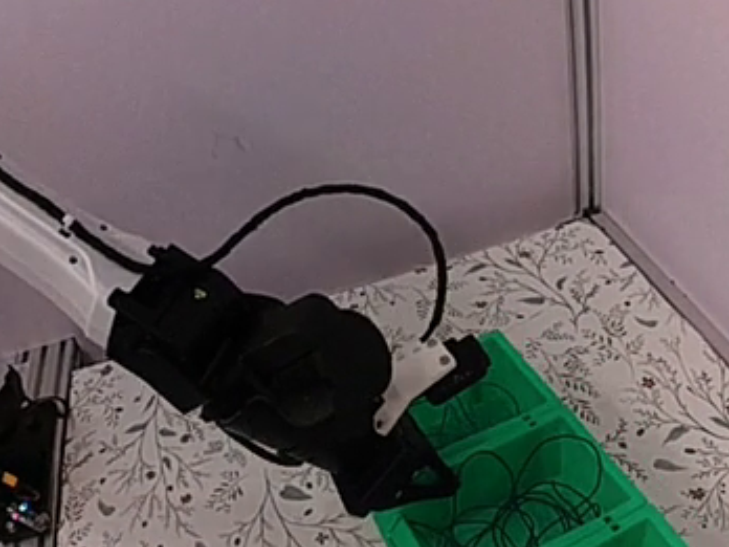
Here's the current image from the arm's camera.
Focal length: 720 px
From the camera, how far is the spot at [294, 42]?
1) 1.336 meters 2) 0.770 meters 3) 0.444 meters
2) 0.770 meters
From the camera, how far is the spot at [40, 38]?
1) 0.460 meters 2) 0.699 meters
2) 0.699 meters
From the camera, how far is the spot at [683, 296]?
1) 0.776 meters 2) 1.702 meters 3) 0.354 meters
1) 0.776 meters
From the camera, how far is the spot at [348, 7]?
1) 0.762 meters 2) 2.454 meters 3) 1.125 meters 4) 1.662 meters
1) 0.762 meters
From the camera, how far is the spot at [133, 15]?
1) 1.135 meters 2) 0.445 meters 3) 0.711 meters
3) 0.711 meters
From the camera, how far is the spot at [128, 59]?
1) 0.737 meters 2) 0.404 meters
1) 0.737 meters
